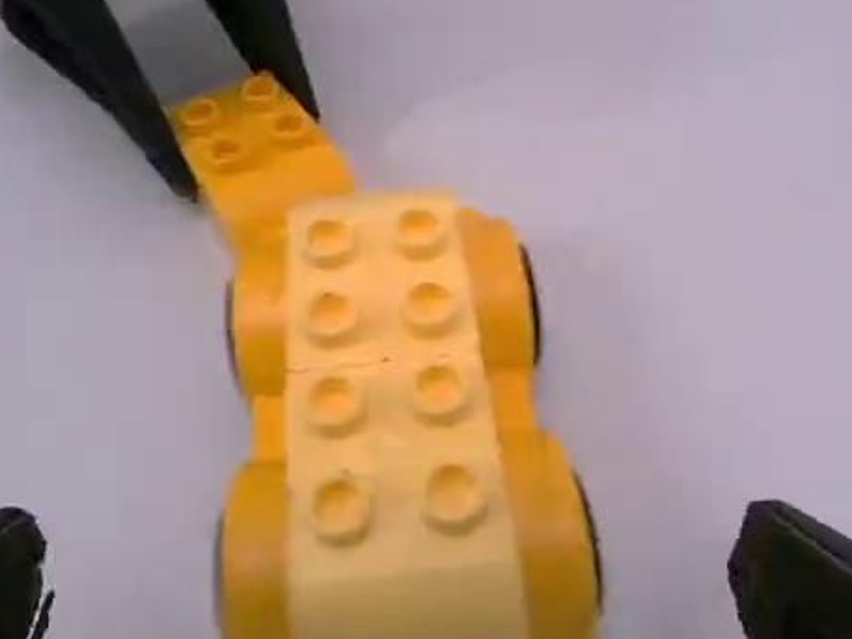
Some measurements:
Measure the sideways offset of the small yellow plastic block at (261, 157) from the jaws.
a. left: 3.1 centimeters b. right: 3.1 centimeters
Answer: a. left: 3.1 centimeters
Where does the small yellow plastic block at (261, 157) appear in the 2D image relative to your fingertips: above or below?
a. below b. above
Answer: b. above
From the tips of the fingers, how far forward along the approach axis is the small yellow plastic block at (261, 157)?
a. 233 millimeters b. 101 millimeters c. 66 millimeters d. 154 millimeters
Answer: b. 101 millimeters
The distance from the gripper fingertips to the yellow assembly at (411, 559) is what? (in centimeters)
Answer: 0.7 centimeters
